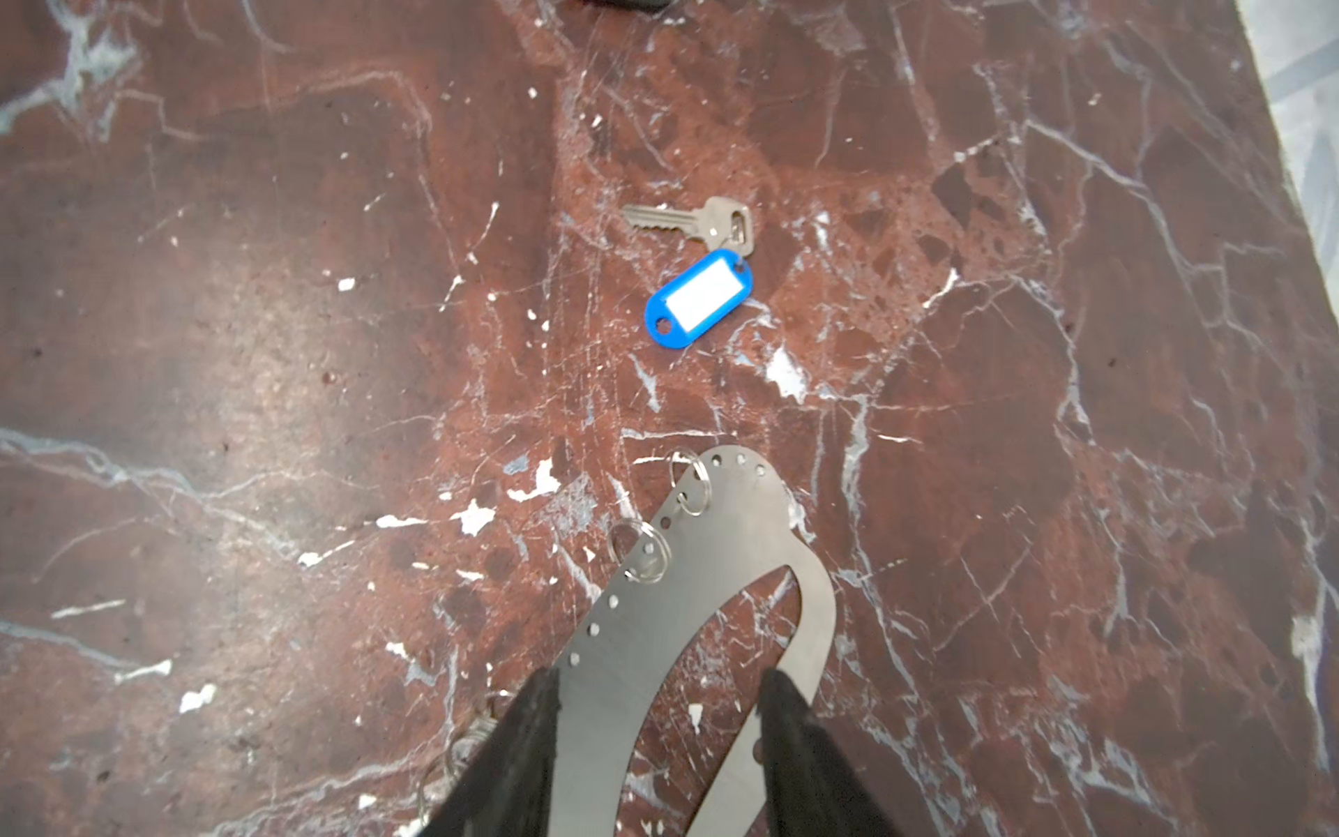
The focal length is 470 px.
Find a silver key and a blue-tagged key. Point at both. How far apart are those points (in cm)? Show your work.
Silver key: at (718, 224), depth: about 18.9 cm
Blue-tagged key: at (713, 286), depth: about 18.3 cm
Difference across the image: about 2.5 cm
Depth difference = 18.9 - 18.3 = 0.6 cm
Distance = sqrt(difference across the image^2 + depth difference^2) = sqrt(2.5^2 + 0.6^2) = 2.6 cm
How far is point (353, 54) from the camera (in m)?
0.169
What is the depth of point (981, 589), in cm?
19.2
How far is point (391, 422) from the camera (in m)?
0.151
